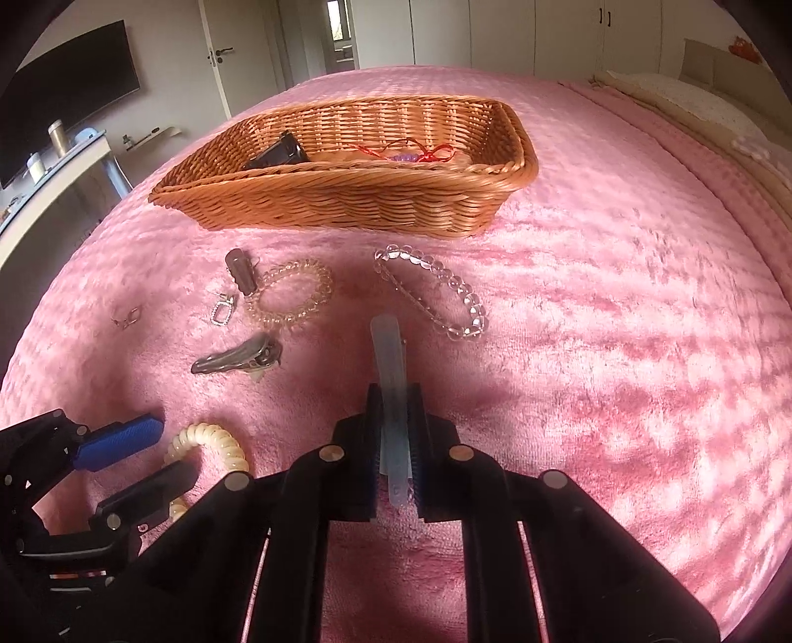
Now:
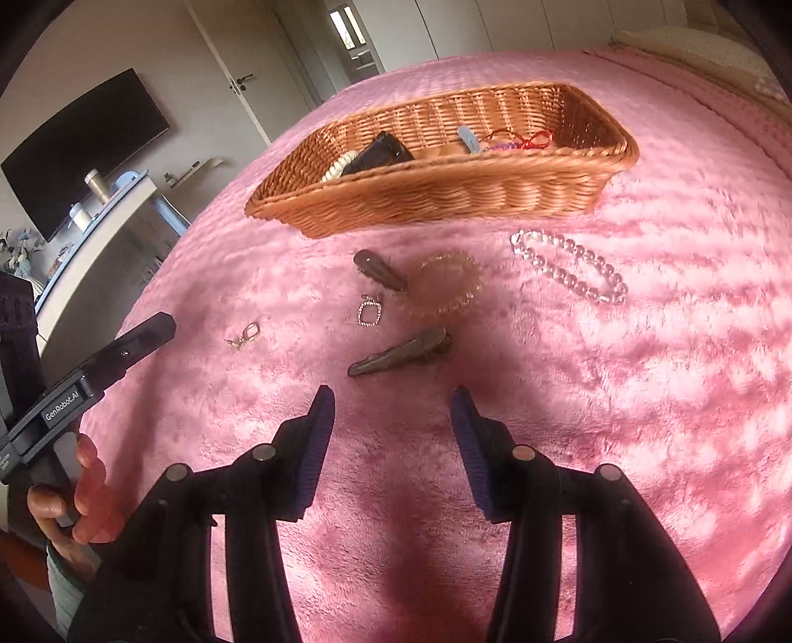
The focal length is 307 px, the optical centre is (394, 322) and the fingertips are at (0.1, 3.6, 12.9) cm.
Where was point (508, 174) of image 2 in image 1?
[370, 186]
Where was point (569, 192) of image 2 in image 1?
[448, 210]
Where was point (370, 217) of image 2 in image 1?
[255, 215]
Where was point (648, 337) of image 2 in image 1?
[499, 382]
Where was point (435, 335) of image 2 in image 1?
[260, 344]
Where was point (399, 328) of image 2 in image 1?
[241, 331]
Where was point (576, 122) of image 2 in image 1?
[494, 141]
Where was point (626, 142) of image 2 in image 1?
[523, 162]
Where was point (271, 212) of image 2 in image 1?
[165, 201]
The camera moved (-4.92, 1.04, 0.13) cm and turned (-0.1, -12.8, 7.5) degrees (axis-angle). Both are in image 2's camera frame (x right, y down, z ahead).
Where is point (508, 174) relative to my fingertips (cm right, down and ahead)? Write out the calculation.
Same point in image 1: (370, 186)
Lens distortion: too large to triangulate
Depth by eye ≈ 14.1 cm
Right of the camera ≈ 6.0 cm
Down from the camera ≈ -7.8 cm
Offset = (right, down, depth) − fingertips = (6.0, -7.8, 14.1) − (0.1, 3.6, 12.9) = (5.9, -11.4, 1.2) cm
Would closing now pinch that exact spot? no
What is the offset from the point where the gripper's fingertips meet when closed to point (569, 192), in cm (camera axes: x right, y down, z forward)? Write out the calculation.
Same point in image 1: (448, 210)
Lens distortion: too large to triangulate
Depth by eye ≈ 15.0 cm
Right of the camera ≈ 10.6 cm
Down from the camera ≈ -7.8 cm
Offset = (right, down, depth) − fingertips = (10.6, -7.8, 15.0) − (0.1, 3.6, 12.9) = (10.5, -11.4, 2.1) cm
Would closing now pinch that exact spot? no
